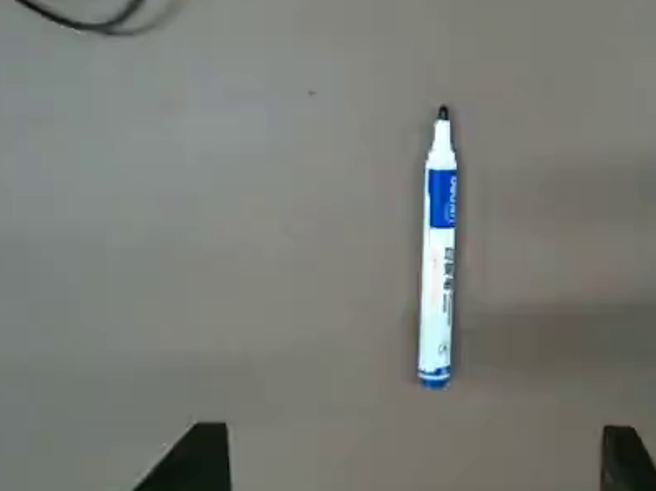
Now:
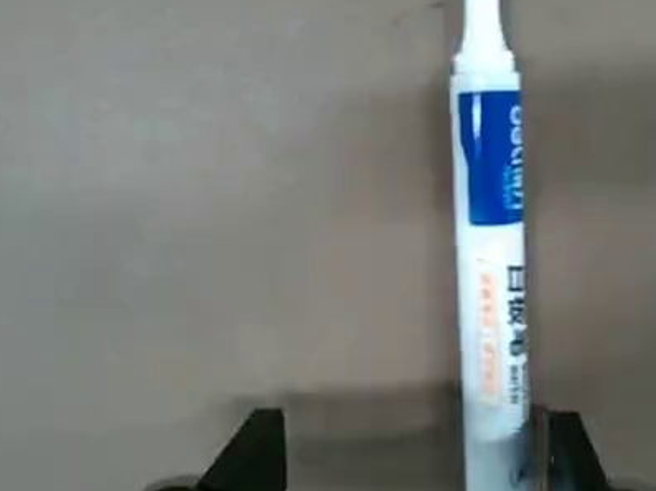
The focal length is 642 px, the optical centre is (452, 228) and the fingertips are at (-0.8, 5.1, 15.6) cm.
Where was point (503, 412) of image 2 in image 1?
[438, 318]
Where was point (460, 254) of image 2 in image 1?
[424, 246]
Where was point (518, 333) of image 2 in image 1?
[447, 279]
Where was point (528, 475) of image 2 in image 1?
[448, 348]
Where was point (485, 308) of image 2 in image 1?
[433, 267]
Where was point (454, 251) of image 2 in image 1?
[421, 245]
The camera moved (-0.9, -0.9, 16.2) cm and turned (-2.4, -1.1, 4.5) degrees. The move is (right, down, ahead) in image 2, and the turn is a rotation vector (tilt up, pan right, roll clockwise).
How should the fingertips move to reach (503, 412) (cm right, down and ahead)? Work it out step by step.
In image 1: (438, 318)
Lens distortion: small
With the camera's turn undone = (438, 318) rotated by (2.4, 1.1, -4.5) degrees = (456, 291)
Parallax in y = 291 - 412 = -121 px
Pixels from centre = 291 - 228 = 63 px
Depth = (focal length * move down - pixels from centre * move ahead) / parallax = (642 * (-0.9) - 63 * 16.2) / (-121) = (-577.8 - 1020.6) / (-121) = -1598.4 / (-121) = 13.2 cm
Right of the camera = (x - centre x) * depth / focal length = (503 - 452) * 13.2 / 642 = 1.0 cm
Down from the camera = (y - centre y) * depth / focal length = (412 - 228) * 13.2 / 642 = 3.8 cm
Offset = (right, down, depth) - fingertips = (1.0, 3.8, 13.2) - (-0.8, 5.1, 15.6) = (1.8, -1.3, -2.4) cm
Between the fingers? maybe
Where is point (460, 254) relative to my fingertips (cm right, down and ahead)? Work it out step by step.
In image 1: (424, 246)
Lens distortion: small
With the camera's turn undone = (424, 246) rotated by (2.4, 1.1, -4.5) degrees = (437, 221)
Parallax in y = 221 - 254 = -33 px
Pixels from centre = 221 - 228 = -7 px
Depth = (focal length * move down - pixels from centre * move ahead) / parallax = (642 * (-0.9) - (-7) * 16.2) / (-33) = (-577.8 - (-113.4)) / (-33) = -464.4 / (-33) = 14.1 cm
Right of the camera = (x - centre x) * depth / focal length = (460 - 452) * 14.1 / 642 = 0.2 cm
Down from the camera = (y - centre y) * depth / focal length = (254 - 228) * 14.1 / 642 = 0.6 cm
Offset = (right, down, depth) - fingertips = (0.2, 0.6, 14.1) - (-0.8, 5.1, 15.6) = (1.0, -4.5, -1.5) cm
Between the fingers? no
